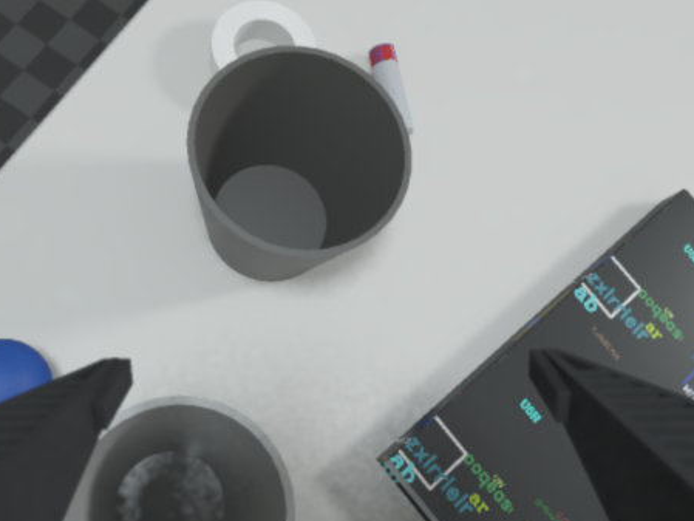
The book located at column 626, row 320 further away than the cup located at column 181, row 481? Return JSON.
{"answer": true}
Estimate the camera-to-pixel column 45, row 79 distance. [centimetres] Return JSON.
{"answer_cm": 100.4}
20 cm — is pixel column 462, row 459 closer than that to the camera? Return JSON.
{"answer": false}
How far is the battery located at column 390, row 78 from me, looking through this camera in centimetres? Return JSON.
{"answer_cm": 41.1}
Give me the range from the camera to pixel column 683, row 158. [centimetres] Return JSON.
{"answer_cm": 46.0}
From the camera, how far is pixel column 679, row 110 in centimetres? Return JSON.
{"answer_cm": 46.9}
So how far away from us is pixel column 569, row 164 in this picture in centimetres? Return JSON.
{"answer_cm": 44.0}
